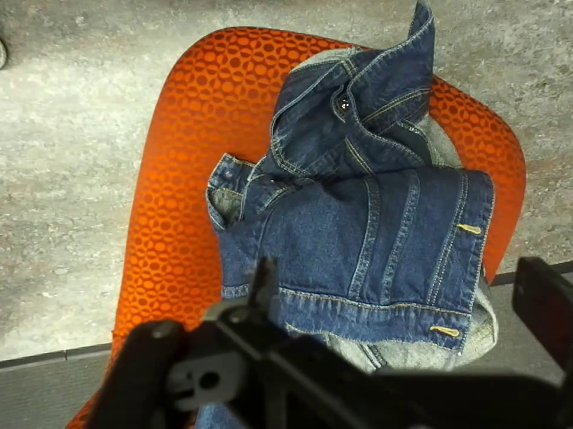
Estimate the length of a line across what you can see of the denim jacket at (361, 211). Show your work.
Actual span ≈ 28.4 cm
Edges: (221, 261), (476, 171)
Apparent span = √((476 − 221)² + (261 − 171)²) = 270 px
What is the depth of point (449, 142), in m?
0.551
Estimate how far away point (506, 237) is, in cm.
59.1
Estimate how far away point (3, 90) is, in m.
1.011
